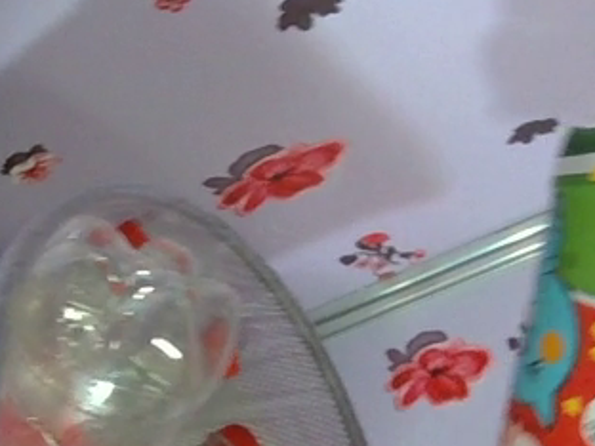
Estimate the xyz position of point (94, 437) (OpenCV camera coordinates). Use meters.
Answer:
(-0.062, 0.065, 0.220)

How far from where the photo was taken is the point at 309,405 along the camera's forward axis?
39.9cm

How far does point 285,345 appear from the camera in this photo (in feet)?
1.300

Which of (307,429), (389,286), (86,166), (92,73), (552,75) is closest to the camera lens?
(307,429)

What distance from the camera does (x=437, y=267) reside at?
0.843 meters

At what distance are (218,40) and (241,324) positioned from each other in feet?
0.655

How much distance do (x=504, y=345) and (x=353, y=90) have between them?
14.62 inches

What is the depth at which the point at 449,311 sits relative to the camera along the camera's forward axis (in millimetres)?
844

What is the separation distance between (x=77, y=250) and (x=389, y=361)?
66.9cm

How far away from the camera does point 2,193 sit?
564 millimetres

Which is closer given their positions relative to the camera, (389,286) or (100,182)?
(100,182)

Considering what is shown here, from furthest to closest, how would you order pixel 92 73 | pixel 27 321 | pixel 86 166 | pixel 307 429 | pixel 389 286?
pixel 389 286
pixel 86 166
pixel 92 73
pixel 307 429
pixel 27 321

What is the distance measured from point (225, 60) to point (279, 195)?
0.178 metres

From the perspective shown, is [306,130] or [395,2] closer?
[395,2]

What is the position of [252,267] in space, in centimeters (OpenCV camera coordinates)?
(-2.3, 2.3, 37.5)

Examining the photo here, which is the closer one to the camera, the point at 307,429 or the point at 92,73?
the point at 307,429

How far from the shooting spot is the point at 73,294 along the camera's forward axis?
0.221 metres

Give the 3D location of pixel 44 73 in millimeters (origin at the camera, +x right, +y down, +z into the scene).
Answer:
(-161, -95, 478)

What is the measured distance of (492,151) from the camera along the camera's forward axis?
0.686m

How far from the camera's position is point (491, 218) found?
792 millimetres

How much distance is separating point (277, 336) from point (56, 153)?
0.249 meters

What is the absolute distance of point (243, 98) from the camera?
1.794ft
